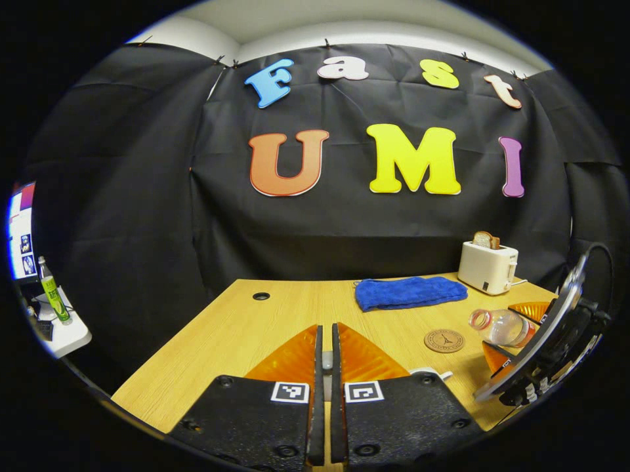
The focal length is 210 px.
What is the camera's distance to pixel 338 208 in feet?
2.255

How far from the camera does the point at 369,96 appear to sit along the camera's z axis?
0.627 metres

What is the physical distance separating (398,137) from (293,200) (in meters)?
0.455

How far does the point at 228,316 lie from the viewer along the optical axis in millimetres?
455

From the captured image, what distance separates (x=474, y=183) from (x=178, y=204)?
1095 millimetres

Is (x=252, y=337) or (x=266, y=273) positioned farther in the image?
(x=266, y=273)

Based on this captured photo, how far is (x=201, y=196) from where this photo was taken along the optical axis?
0.730m

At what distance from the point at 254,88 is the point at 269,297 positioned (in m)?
0.987

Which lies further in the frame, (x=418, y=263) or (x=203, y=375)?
(x=418, y=263)

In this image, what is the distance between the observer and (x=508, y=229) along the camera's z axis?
1.881 ft

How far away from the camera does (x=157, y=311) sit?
0.545 m

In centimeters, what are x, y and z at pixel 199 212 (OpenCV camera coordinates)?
(-45.2, -10.5, 73.1)

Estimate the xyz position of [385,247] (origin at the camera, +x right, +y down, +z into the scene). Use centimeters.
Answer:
(23.7, 4.3, 67.6)

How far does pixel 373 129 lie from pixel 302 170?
309mm

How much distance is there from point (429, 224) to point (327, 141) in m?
0.494

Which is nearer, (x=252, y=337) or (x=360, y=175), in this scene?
(x=252, y=337)

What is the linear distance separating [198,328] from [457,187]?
910 mm

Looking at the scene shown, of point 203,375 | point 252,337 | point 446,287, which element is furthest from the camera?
point 446,287

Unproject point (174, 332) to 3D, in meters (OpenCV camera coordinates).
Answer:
(-0.552, 0.414, 0.597)

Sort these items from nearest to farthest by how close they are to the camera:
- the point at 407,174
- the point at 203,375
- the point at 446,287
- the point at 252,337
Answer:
the point at 203,375
the point at 252,337
the point at 446,287
the point at 407,174

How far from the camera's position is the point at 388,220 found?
0.662m

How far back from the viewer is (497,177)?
0.541 metres

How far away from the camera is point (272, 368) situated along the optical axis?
77 mm
